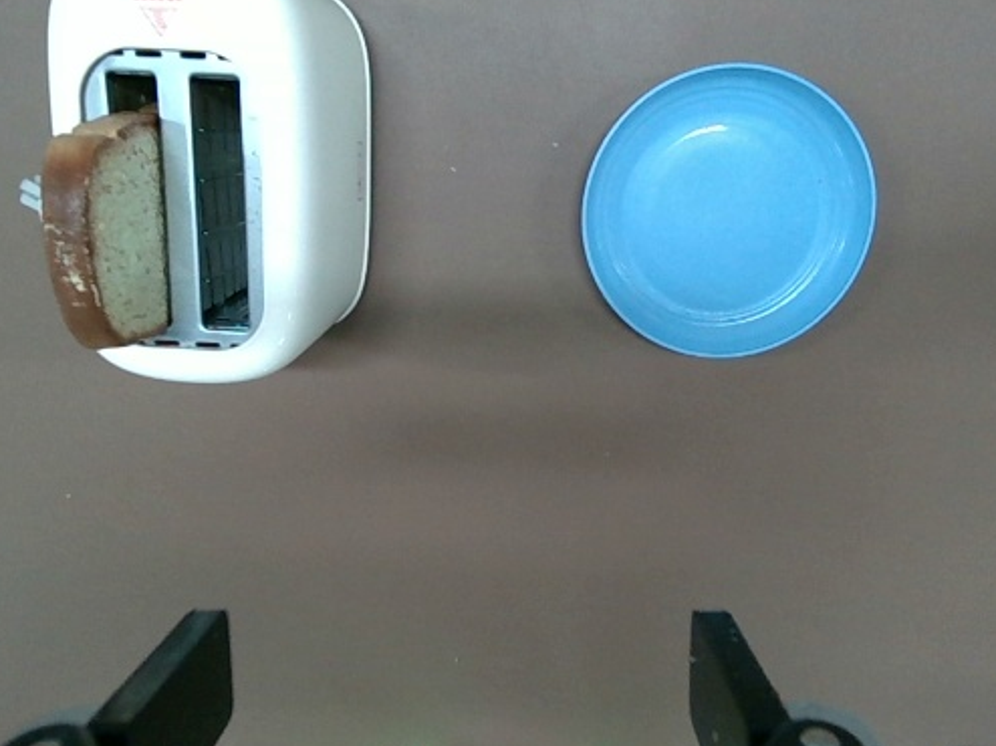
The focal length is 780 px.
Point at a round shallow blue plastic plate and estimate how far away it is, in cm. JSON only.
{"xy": [732, 196], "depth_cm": 54.0}
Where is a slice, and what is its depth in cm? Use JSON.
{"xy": [99, 182], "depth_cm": 33.4}
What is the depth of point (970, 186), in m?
0.54
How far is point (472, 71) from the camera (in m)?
0.53
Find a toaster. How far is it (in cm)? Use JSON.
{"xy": [249, 59], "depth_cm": 37.5}
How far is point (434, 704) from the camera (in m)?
0.66
